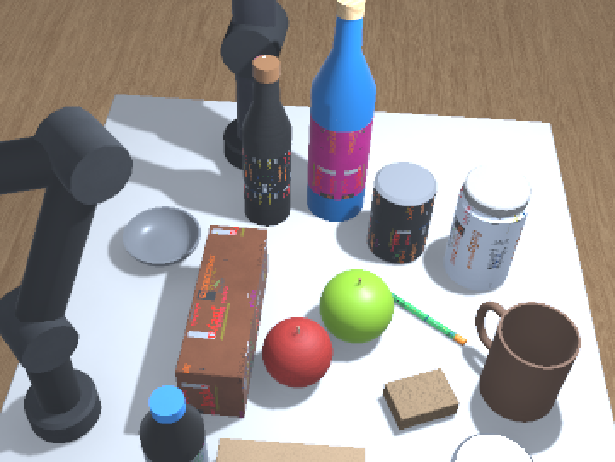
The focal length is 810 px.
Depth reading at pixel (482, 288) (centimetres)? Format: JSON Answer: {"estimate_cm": 97.8}
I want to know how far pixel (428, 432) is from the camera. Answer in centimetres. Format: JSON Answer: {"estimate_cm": 85.3}
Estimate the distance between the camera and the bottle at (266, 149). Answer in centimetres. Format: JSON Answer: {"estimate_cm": 95.4}
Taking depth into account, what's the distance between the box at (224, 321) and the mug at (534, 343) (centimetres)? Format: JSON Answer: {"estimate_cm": 33.9}
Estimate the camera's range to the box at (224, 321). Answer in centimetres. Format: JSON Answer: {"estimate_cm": 84.8}
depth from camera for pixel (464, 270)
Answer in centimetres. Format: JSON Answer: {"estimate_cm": 96.4}
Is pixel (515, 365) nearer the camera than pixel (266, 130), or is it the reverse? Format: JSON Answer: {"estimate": "pixel (515, 365)"}
